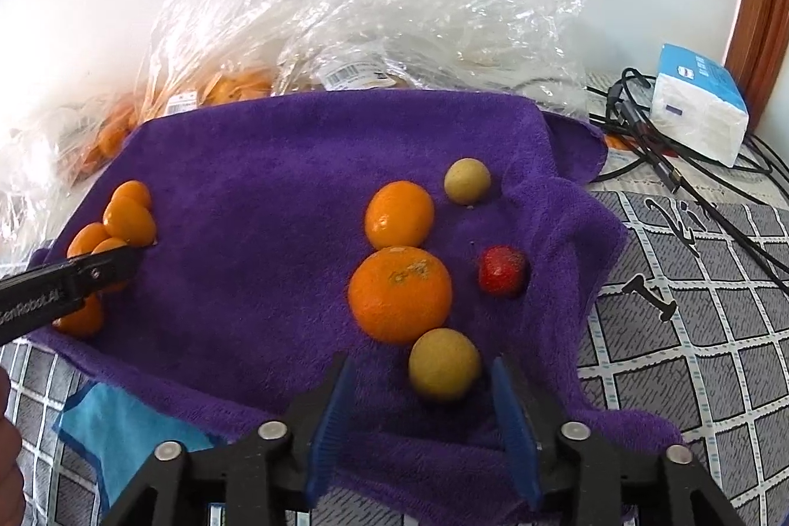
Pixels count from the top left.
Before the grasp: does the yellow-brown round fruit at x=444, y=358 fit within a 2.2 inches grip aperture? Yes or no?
yes
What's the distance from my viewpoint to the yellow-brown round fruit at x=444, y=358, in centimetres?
12.4 centimetres
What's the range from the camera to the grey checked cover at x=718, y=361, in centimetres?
13.3 centimetres
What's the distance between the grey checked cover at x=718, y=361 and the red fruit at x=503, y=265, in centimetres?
12.5 centimetres
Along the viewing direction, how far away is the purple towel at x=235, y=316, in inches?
6.4 inches
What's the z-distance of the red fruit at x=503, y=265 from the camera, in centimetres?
15.1 centimetres
